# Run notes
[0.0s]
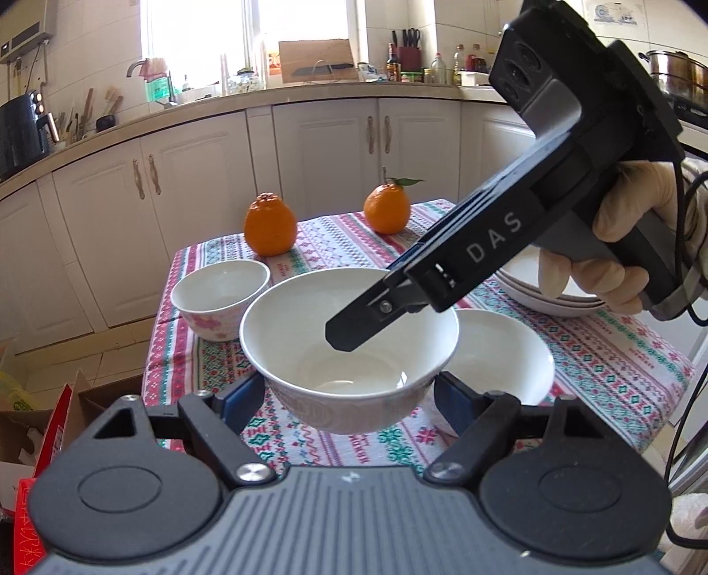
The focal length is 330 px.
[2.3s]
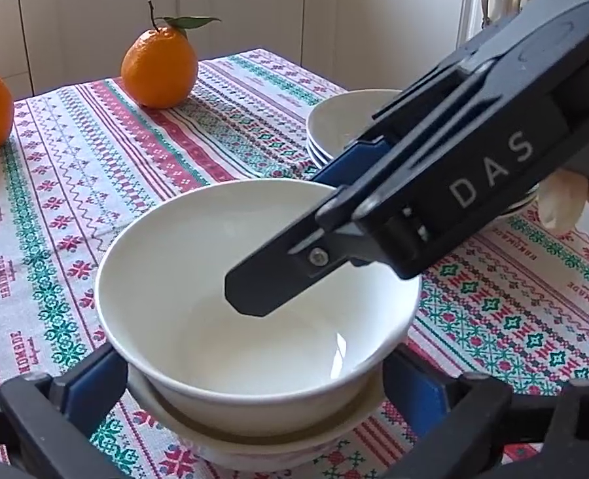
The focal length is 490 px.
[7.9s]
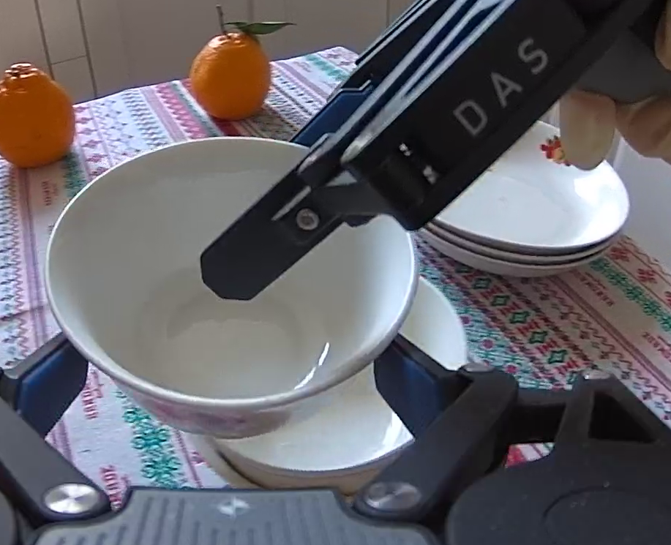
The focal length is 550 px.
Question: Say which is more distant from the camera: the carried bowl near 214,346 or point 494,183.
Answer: point 494,183

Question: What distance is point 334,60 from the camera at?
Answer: about 0.629 metres

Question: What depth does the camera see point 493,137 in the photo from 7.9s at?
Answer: about 0.091 metres

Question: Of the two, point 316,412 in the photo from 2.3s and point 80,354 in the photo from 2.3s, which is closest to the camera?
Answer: point 316,412 in the photo from 2.3s

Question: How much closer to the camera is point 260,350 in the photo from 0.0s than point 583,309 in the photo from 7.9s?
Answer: 0.174 metres

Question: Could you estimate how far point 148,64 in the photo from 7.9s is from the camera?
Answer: about 1.078 metres

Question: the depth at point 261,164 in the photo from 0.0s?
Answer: about 1.034 metres

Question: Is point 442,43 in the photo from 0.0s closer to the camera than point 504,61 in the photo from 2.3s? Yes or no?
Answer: no

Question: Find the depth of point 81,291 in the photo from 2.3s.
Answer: about 0.262 metres

